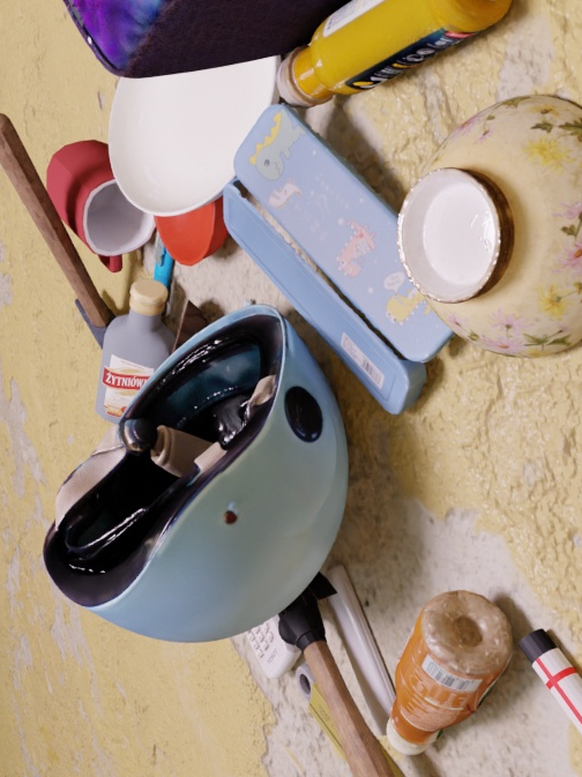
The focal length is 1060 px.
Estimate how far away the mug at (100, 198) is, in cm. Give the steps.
Endpoints: (62, 146), (129, 252)
Actual size ≈ 12.5 cm
Size in the image = √((129 - 62)² + (252 - 146)²) = 125 px
Distance = focal length × actual size / size in the image = 1060 × 12.5 / 125 = 106.0 cm
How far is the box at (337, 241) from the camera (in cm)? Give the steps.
Endpoints: (242, 141), (433, 358)
Actual size ≈ 19.6 cm
Size in the image = √((433 - 242)² + (358 - 141)²) = 289 px
Distance = focal length × actual size / size in the image = 1060 × 19.6 / 289 = 71.9 cm
